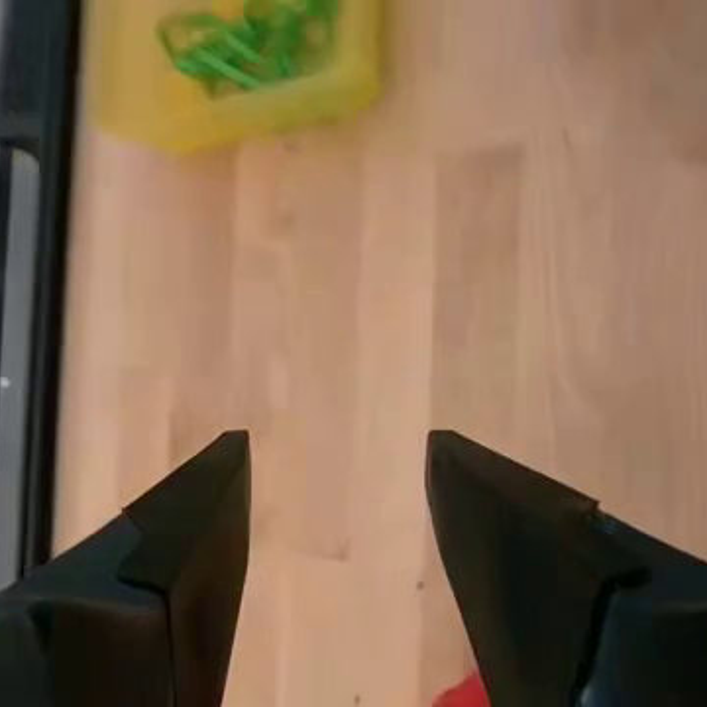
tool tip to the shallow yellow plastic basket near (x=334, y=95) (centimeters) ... 32.3
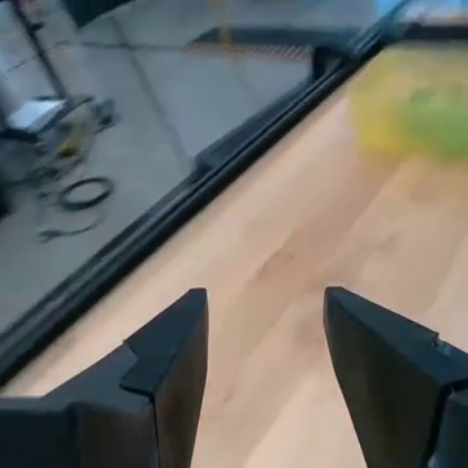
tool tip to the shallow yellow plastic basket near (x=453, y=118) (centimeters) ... 38.5
